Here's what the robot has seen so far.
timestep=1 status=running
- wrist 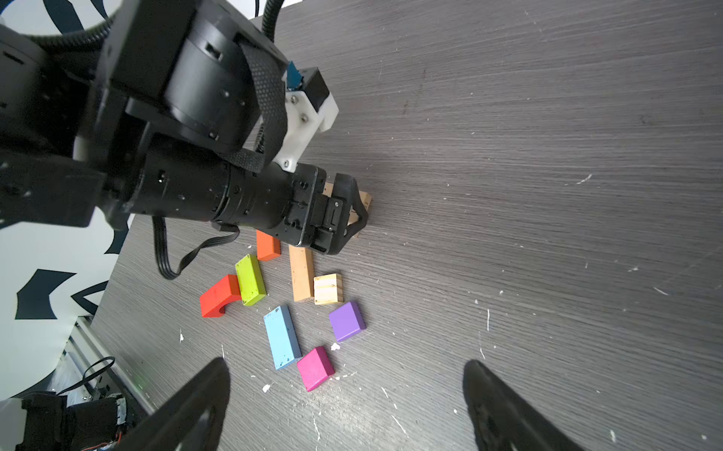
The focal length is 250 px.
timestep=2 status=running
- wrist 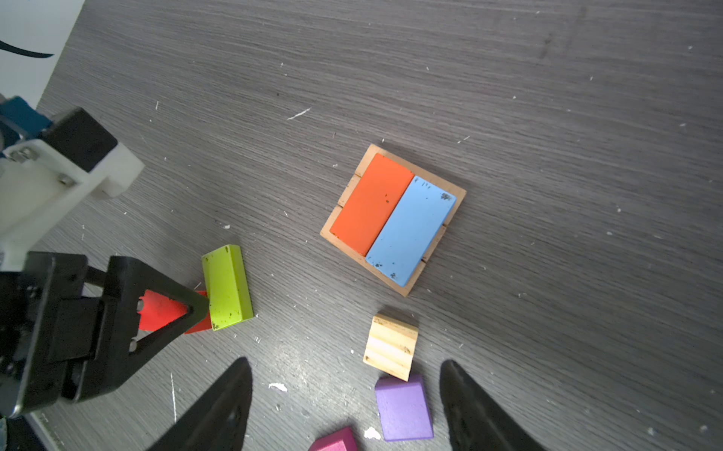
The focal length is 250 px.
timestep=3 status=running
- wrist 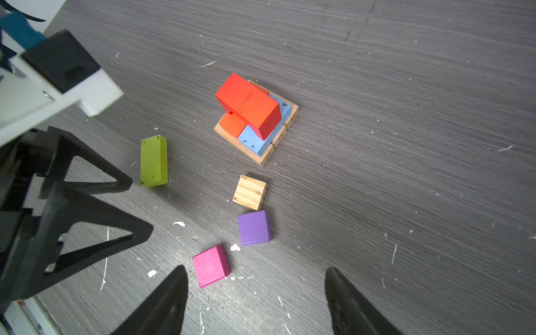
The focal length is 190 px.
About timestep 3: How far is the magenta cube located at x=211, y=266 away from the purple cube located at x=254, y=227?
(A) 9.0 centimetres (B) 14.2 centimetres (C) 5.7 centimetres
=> C
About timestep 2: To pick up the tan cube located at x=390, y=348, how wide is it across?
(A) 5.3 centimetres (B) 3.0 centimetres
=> B
